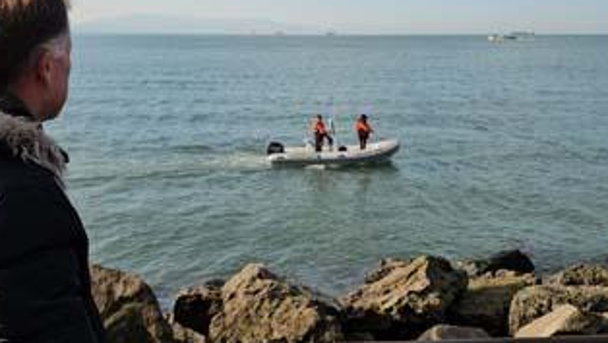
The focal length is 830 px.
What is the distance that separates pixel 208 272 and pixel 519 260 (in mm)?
6662

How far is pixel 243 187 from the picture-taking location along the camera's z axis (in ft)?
94.4

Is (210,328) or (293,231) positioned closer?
(210,328)

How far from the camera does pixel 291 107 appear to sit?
58522 millimetres

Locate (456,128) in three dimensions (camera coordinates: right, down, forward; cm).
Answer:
(830, -233, 4495)

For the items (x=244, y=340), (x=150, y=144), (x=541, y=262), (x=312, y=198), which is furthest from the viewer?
(x=150, y=144)

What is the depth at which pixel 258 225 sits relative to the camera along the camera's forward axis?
23.1 meters

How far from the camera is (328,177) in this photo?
30483 millimetres

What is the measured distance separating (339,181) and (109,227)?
9.77 meters

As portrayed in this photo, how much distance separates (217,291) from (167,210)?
16.2 meters

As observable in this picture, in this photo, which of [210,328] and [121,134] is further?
[121,134]

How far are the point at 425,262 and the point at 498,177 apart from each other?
20.3 m

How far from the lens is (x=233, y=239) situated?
849 inches

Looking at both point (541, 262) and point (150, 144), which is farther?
point (150, 144)

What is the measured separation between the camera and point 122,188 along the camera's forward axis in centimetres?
2824

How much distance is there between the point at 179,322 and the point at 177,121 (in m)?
41.1

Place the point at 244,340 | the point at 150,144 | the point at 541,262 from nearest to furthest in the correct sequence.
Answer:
the point at 244,340 < the point at 541,262 < the point at 150,144

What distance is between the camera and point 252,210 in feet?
81.8

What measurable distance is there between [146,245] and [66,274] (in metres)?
19.3

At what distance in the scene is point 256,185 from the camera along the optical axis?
2908 cm

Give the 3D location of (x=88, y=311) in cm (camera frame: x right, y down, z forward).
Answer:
(-50, 32, 194)

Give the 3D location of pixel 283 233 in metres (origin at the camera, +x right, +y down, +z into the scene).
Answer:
(-0.55, 1.65, 22.35)

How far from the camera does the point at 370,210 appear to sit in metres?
25.3
